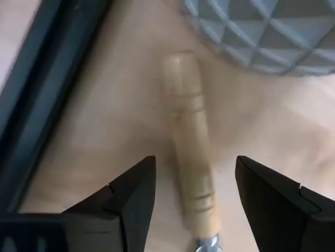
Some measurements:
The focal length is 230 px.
The distance from the fingertips to the pale wooden handle at (190,161) is 0.018 m.
